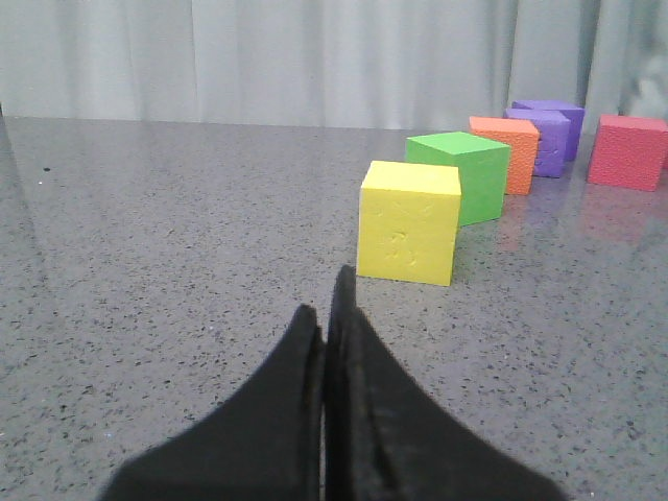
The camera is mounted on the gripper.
Of the small orange cube at (508, 153) and the yellow cube at (407, 221), which has the smaller depth?
=> the yellow cube
Of the point at (455, 191) and the red cube at (626, 151), which has the smaller depth?
=> the point at (455, 191)
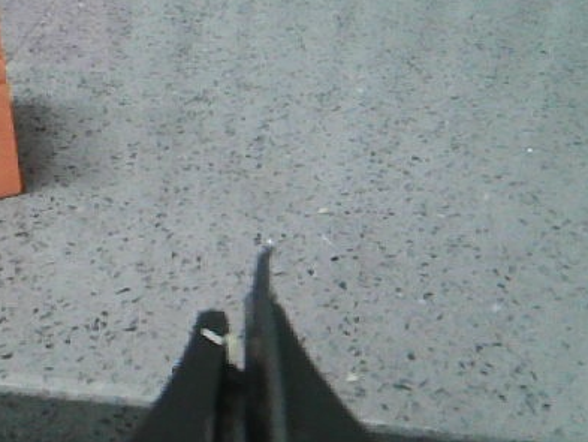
Of the point at (513, 339) and the point at (59, 177), which has the smaller depth?
=> the point at (513, 339)
Of the point at (36, 367) and the point at (53, 252), which has the smaller depth?
=> the point at (36, 367)
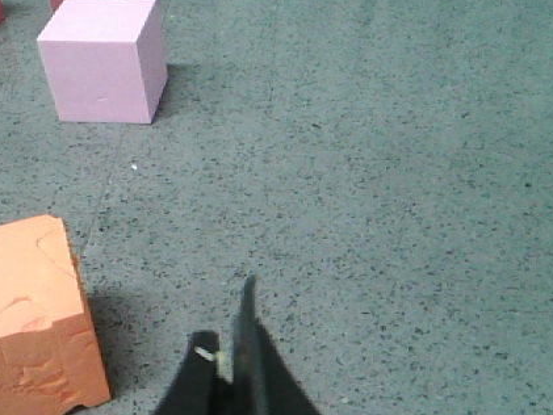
Of the large orange cube at (1, 327) and the point at (343, 339), which has the smaller depth?
=> the large orange cube at (1, 327)
Of the point at (300, 160) and the point at (363, 289), which has the smaller depth?
=> the point at (363, 289)
